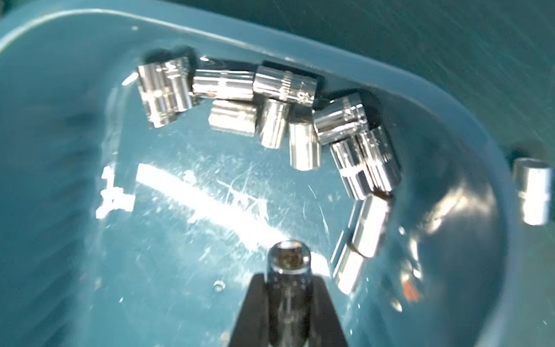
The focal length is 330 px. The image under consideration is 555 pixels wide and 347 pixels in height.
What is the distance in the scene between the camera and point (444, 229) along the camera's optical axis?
0.429ft

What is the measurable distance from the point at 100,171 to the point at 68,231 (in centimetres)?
2.8

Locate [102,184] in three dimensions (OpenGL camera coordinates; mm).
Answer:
(-85, -4, -164)

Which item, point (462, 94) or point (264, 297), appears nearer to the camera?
point (264, 297)

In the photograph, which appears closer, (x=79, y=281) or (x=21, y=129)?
(x=21, y=129)

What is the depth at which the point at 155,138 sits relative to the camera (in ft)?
0.510

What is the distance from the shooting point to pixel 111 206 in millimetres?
167

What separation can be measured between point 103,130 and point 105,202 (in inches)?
1.34

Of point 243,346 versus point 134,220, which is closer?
point 243,346

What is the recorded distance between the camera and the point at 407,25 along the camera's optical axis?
0.136 meters

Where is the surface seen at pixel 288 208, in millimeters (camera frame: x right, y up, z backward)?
(5, -14, -162)

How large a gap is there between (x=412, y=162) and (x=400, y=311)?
0.194 feet

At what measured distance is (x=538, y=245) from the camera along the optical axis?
0.164 metres

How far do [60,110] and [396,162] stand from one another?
139 millimetres

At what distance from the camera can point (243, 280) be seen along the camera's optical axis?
0.573ft

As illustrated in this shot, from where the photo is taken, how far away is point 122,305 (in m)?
0.185

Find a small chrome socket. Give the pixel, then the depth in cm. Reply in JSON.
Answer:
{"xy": [289, 258], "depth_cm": 9.6}

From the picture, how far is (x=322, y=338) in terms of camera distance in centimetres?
8.0
